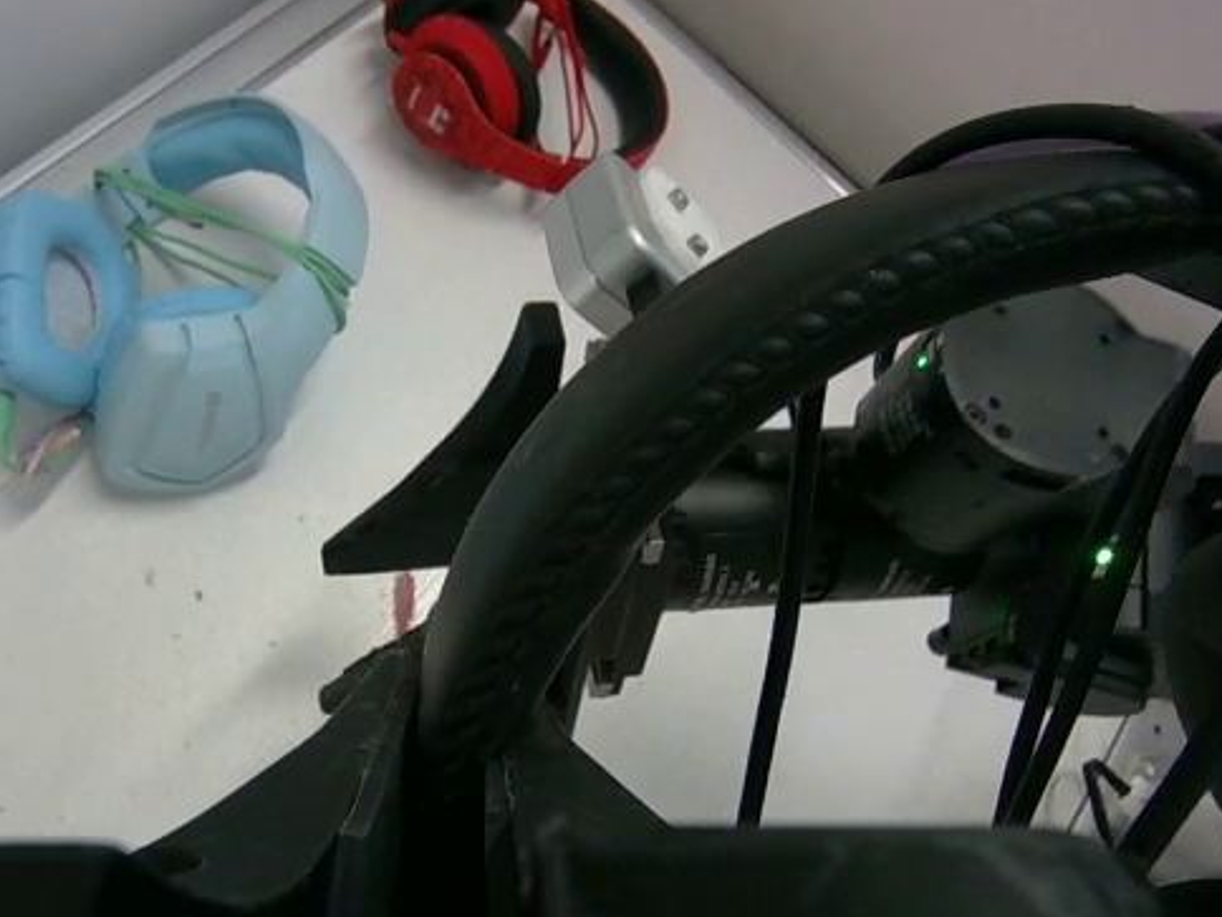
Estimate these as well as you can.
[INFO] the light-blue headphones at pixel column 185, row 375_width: 19.8 cm
